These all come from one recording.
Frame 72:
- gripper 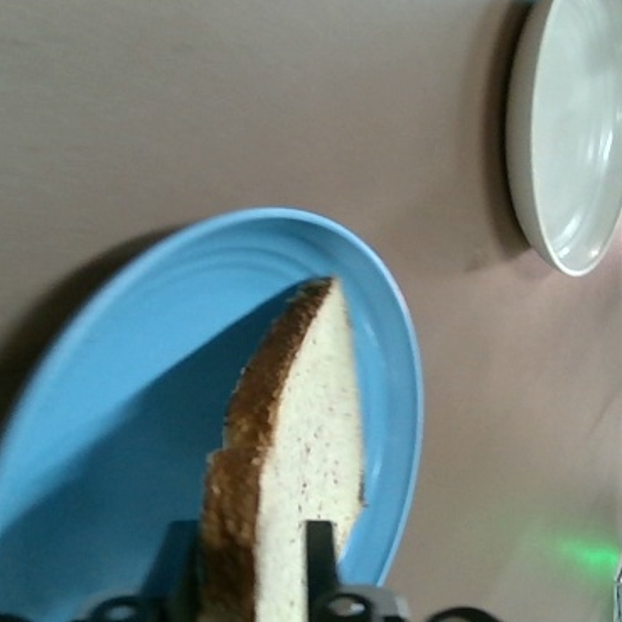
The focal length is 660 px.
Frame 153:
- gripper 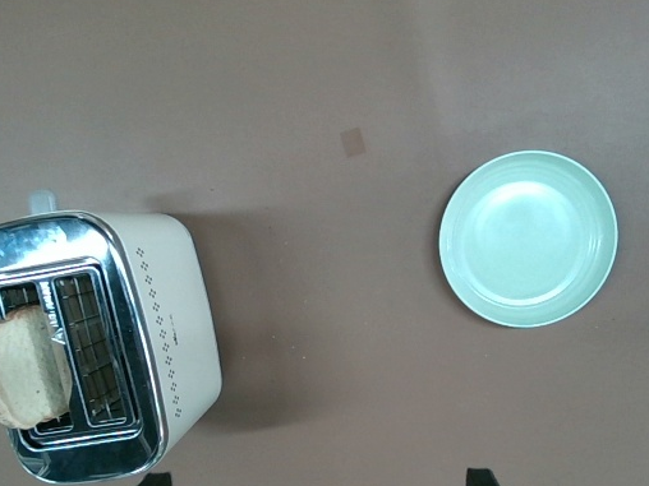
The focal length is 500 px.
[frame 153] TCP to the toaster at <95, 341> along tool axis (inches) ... 11
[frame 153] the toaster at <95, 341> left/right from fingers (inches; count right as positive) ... -9
